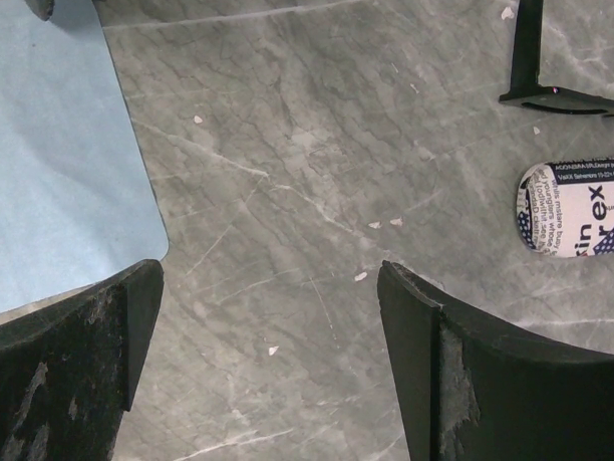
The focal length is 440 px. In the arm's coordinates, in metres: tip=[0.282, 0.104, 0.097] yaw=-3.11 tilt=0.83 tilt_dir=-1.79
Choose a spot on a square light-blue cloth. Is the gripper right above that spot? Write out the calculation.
Square light-blue cloth: at (4, 204)
Spot straight below the gripper: (231, 240)
Gap right in the picture ≈ -0.109 m
Gap up in the picture ≈ 0.020 m
Picture right, in the arm's axes = (cos(yaw), sin(yaw)) = (cos(-3.11), sin(-3.11)) = (-1.000, -0.032)
Picture up, in the arm's axes = (-sin(yaw), cos(yaw)) = (0.032, -1.000)
Move = gap right · picture right + gap up · picture up = -0.109 · (-1.000, -0.032) + 0.020 · (0.032, -1.000) = (0.110, -0.017) m
Target = tip + move = (0.282, 0.104) + (0.110, -0.017) = (0.392, 0.087) m
Length of the move = √(0.110² + (-0.017)²) = 0.111 m
Lined up (within 0.02 m)? 0.111 ≥ 0.02, so no
